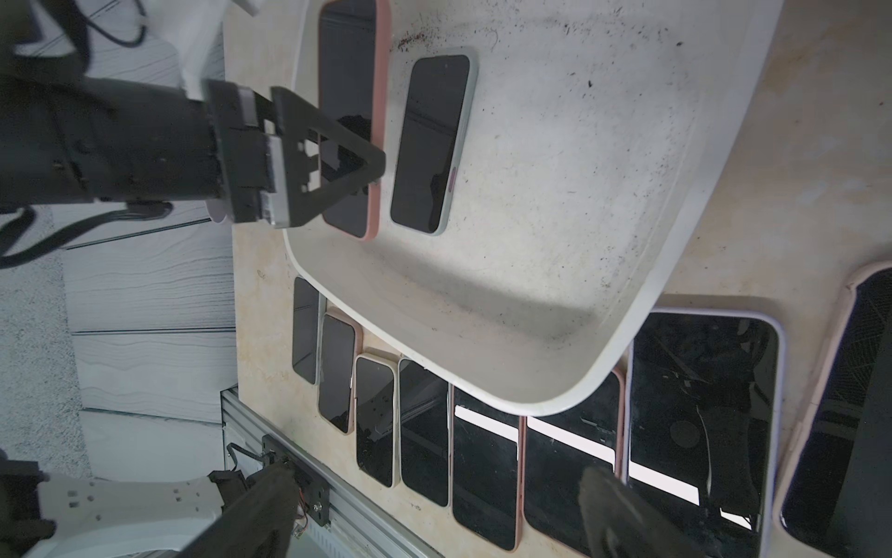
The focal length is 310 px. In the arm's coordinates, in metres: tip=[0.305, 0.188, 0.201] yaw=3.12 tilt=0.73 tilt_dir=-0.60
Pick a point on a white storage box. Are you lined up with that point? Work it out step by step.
White storage box: pixel (555, 400)
Spot straight below the gripper: (582, 349)
Offset right in the image ≈ -0.001 m
Offset up in the image ≈ -0.016 m
Image right, in the arm's axes = (cos(yaw), sin(yaw)) = (cos(3.12), sin(3.12)) = (-1.000, 0.022)
Image up, in the arm's axes = (-sin(yaw), cos(yaw)) = (-0.022, -1.000)
Move = offset right × image right + offset up × image up = -0.001 × (-1.000, 0.022) + (-0.016) × (-0.022, -1.000) = (0.001, 0.016) m
New position = tip + move = (0.305, 0.188) + (0.001, 0.016) = (0.306, 0.204) m
Distance to move = √(0.001² + 0.016²) = 0.016 m
Lined up (within 0.02 m)? 0.016 < 0.02, so yes
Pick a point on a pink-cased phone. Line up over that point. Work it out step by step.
Pink-cased phone: pixel (347, 72)
Spot straight below the gripper: (582, 349)
Offset right in the image ≈ -0.138 m
Offset up in the image ≈ 0.182 m
Image right, in the arm's axes = (cos(yaw), sin(yaw)) = (cos(3.12), sin(3.12)) = (-1.000, 0.022)
Image up, in the arm's axes = (-sin(yaw), cos(yaw)) = (-0.022, -1.000)
Move = offset right × image right + offset up × image up = -0.138 × (-1.000, 0.022) + 0.182 × (-0.022, -1.000) = (0.134, -0.185) m
New position = tip + move = (0.305, 0.188) + (0.134, -0.185) = (0.439, 0.003) m
Distance to move = √(0.134² + (-0.185)²) = 0.228 m
Lined up before the move (within 0.02 m)? 0.228 ≥ 0.02, so no
